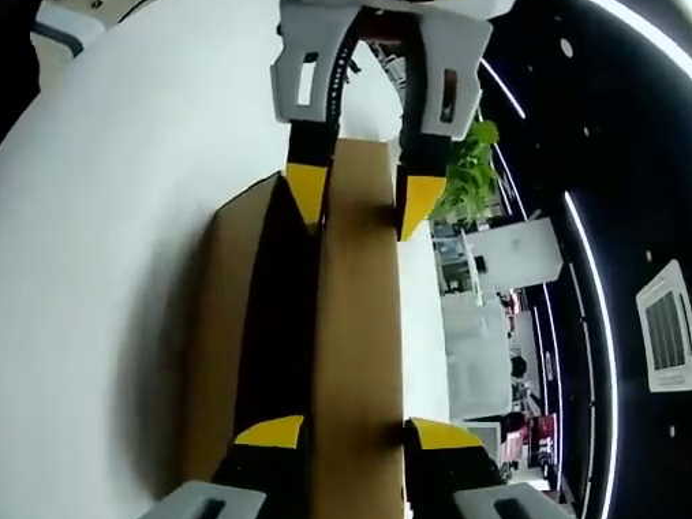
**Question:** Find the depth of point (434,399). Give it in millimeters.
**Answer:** The camera is 737 mm from point (434,399).

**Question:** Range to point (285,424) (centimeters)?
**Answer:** Roughly 9 cm.

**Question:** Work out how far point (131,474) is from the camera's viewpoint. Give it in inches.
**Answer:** The depth is 5 in.

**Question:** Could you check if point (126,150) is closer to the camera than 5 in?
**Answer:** no

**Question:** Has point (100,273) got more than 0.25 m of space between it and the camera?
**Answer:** no

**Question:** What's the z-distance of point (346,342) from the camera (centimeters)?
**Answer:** I'd estimate 12 cm.

